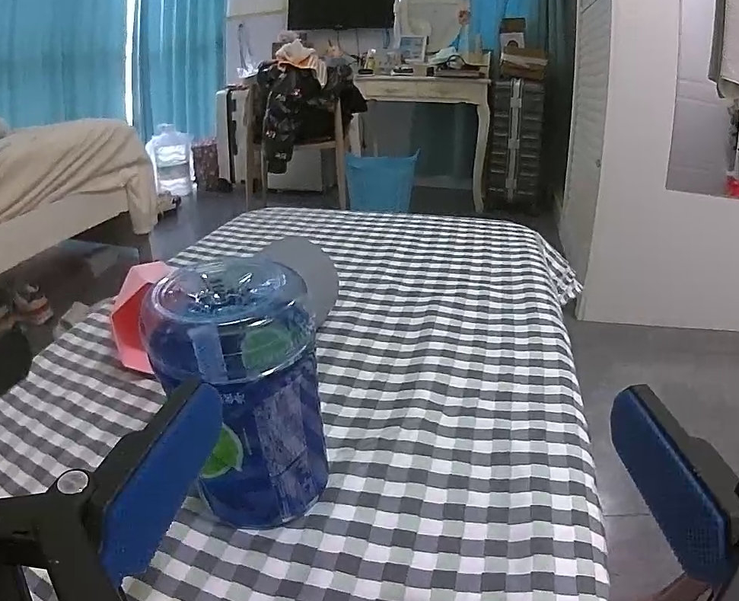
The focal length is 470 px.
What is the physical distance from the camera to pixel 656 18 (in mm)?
897

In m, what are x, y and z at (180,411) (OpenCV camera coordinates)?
(-0.041, 0.025, 0.094)

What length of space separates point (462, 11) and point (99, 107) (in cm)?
272.2

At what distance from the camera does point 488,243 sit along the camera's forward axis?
1.679 ft

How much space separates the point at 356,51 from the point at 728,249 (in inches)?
93.04

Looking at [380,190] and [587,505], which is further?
[380,190]

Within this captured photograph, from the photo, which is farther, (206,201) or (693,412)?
(206,201)

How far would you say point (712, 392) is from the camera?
37.86 inches

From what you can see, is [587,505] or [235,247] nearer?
[587,505]

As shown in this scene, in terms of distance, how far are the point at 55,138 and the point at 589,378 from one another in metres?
1.79

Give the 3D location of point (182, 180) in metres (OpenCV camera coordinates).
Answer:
(-1.205, -0.726, 2.755)

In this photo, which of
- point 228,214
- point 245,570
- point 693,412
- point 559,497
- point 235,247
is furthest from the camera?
point 228,214

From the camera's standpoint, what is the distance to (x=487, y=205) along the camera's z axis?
2.42 m

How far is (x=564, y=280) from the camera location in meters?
0.56

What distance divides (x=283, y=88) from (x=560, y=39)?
5.191ft

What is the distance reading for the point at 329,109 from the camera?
1883 mm

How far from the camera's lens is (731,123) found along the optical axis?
3.157ft

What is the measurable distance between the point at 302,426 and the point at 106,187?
1.65 m

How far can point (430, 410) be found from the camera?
0.873ft

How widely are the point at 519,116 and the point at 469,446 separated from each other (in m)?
2.24

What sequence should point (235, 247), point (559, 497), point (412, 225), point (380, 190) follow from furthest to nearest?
point (380, 190) > point (412, 225) > point (235, 247) > point (559, 497)

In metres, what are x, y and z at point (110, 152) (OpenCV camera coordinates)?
(-0.956, -0.502, 1.463)

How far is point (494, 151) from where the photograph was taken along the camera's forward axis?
2273 millimetres
